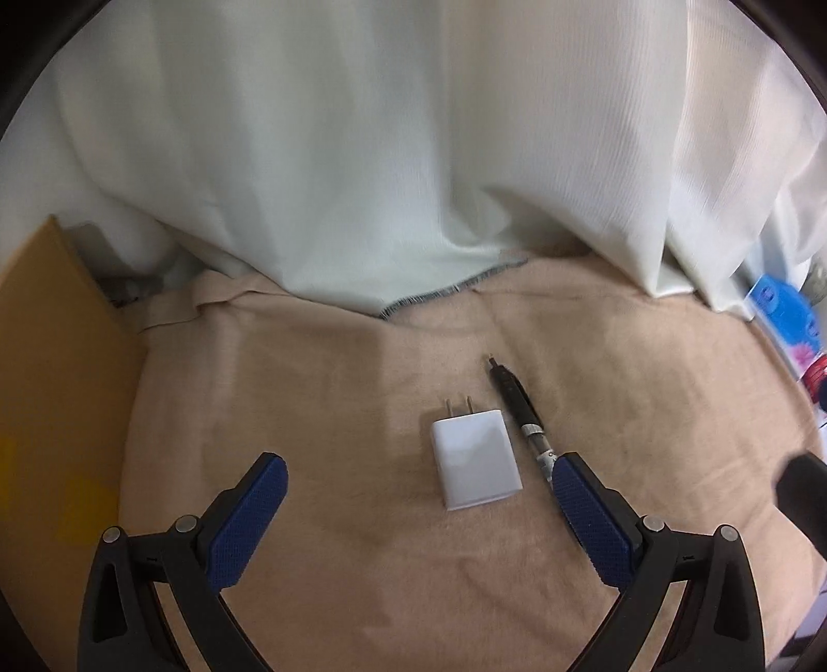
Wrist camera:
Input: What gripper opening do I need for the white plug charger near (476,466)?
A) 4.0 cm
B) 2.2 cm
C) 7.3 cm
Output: A)
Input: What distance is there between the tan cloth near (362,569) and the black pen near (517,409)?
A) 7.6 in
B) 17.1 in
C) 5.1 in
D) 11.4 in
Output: C)
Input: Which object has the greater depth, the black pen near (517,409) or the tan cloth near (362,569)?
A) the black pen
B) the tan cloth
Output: A)
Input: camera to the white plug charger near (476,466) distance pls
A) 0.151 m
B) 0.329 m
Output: A)
